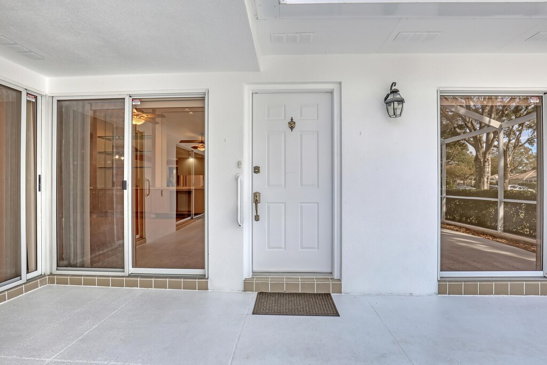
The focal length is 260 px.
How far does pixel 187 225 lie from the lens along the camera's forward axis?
280 centimetres

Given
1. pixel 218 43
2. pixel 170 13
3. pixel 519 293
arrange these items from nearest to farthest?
1. pixel 170 13
2. pixel 218 43
3. pixel 519 293

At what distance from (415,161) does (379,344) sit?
168 centimetres

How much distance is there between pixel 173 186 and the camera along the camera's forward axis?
2.79 m

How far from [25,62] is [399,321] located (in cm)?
403

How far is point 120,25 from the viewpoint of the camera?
187 centimetres

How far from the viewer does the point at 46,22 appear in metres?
1.84

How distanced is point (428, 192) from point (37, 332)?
3.46 m

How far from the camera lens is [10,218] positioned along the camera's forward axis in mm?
2521

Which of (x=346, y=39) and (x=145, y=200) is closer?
(x=346, y=39)

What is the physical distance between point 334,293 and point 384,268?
1.80 ft

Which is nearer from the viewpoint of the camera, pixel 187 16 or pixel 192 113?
pixel 187 16

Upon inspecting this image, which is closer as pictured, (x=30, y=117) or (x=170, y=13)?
(x=170, y=13)

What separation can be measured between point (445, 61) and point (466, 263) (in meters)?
2.05

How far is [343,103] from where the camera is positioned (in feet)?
8.55

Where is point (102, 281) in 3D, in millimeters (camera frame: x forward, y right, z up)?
(2732, -1780, -1036)

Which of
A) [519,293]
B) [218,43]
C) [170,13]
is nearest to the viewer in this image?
[170,13]

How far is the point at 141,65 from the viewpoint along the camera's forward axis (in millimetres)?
2523

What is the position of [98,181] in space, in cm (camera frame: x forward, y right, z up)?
(286, -191, 1)

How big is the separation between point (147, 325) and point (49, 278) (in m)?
1.63

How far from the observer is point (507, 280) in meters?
2.58

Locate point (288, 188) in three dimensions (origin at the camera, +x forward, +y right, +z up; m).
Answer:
(2.76, 0.16, -0.07)

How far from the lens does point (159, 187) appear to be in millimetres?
2807
